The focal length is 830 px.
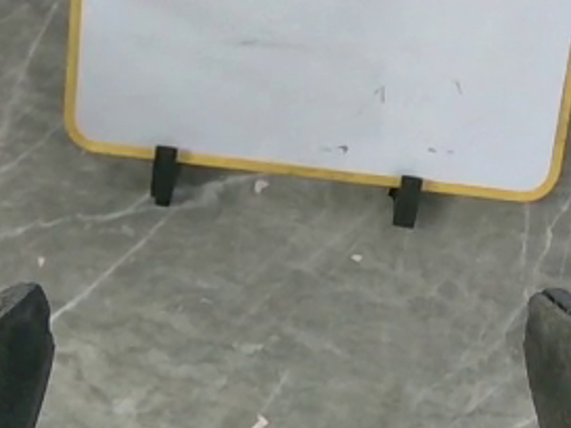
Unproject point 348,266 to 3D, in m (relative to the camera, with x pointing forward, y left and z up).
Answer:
(0.502, -0.039, -0.032)

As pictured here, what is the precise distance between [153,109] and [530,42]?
22.5 centimetres

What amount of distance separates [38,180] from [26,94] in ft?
0.208

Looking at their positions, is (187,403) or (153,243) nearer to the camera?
(187,403)

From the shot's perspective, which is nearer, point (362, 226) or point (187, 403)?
point (187, 403)

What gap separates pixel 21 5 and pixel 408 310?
33.6 centimetres

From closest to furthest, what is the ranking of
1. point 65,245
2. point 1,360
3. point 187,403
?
point 1,360, point 187,403, point 65,245

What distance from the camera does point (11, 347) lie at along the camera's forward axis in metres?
0.135

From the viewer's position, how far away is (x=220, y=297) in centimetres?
49.5

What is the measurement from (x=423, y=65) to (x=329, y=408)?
20.6 cm

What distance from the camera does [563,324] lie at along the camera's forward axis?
0.400 feet

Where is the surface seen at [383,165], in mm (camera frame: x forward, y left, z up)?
(493, -59, 29)

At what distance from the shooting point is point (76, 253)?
0.505 metres

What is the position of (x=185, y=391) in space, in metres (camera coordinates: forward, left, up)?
(0.474, 0.057, -0.101)

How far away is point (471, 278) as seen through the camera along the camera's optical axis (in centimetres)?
50.0

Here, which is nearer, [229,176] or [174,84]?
[174,84]

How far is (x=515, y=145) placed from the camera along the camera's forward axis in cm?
48.7

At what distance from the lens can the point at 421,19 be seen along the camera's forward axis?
18.71 inches

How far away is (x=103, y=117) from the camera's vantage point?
1.623 feet

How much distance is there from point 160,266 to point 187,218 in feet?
0.114

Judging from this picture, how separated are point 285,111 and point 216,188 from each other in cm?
7.0

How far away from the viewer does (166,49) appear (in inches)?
19.13

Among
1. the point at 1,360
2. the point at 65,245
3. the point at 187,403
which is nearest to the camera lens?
the point at 1,360
